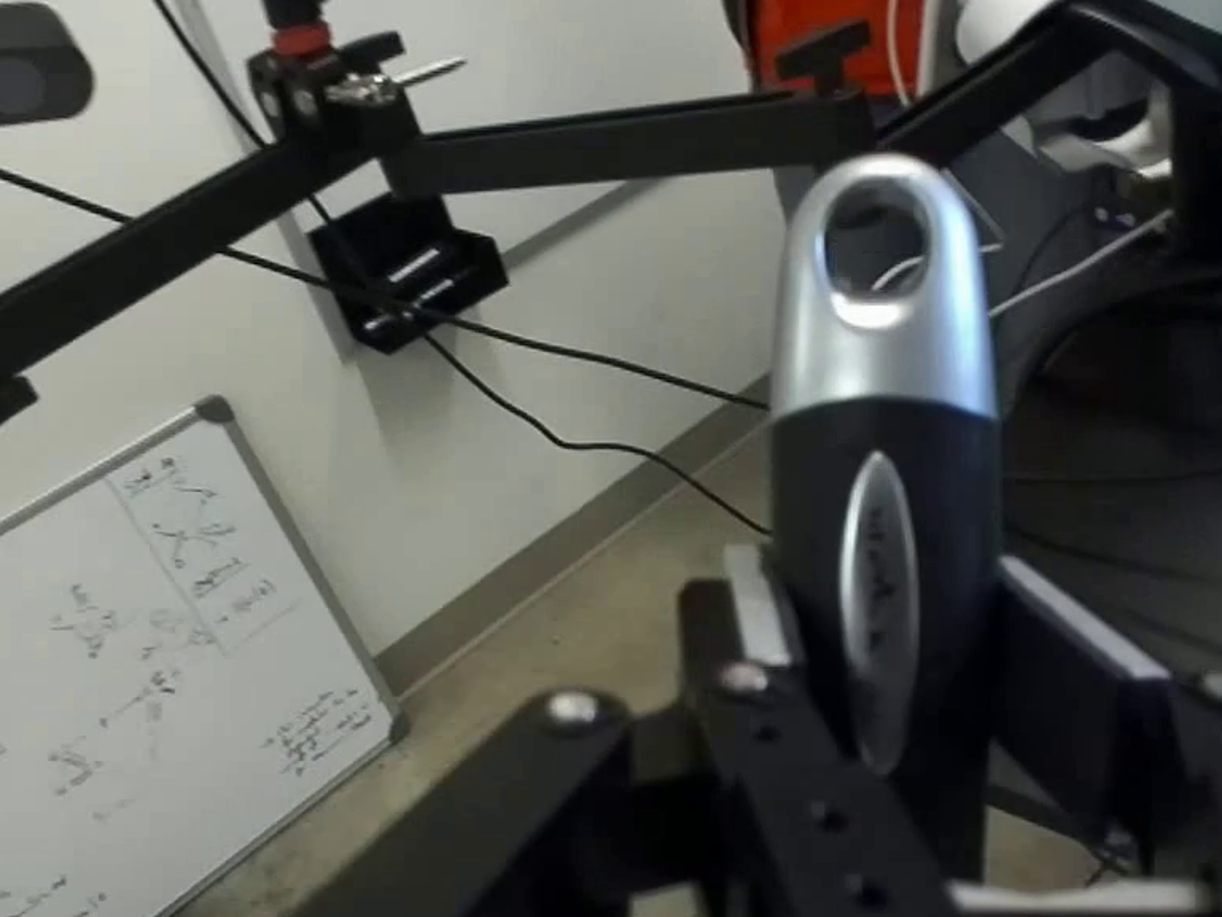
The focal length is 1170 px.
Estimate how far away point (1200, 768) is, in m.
0.10
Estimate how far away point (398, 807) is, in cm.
192.3
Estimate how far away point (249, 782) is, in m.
1.88
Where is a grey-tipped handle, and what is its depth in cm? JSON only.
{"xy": [810, 510], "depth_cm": 15.4}
